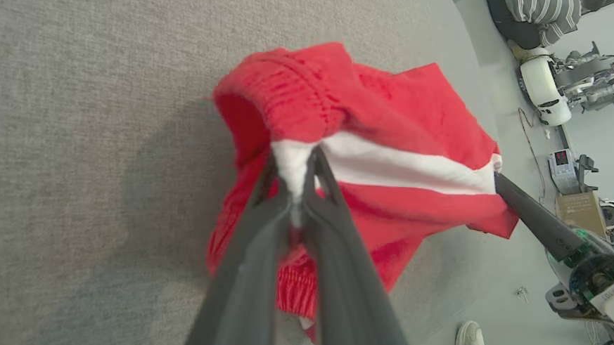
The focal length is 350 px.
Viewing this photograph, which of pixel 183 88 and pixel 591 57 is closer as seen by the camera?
pixel 183 88

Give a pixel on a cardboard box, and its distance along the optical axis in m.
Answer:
(581, 211), 2.445 m

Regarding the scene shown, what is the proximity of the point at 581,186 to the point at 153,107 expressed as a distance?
3.077 m

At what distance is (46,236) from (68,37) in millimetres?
71

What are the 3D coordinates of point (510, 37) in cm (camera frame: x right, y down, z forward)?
(146.1, -96.7, 243.1)

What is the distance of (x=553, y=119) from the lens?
2.587 meters

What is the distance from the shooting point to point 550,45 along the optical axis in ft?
8.192

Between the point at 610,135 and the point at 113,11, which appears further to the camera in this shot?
the point at 610,135

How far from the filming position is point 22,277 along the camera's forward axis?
103 millimetres

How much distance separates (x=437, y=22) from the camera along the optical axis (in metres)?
0.442

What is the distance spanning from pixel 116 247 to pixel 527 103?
3021mm

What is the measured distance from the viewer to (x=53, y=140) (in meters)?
0.110

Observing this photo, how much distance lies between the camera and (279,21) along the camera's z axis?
200mm

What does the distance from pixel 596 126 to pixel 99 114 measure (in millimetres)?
3646

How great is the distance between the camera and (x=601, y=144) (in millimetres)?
2804

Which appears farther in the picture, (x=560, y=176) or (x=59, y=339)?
(x=560, y=176)

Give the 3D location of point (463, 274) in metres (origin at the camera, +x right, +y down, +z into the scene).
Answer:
(0.157, 0.102, 0.364)

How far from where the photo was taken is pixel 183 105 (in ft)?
0.483
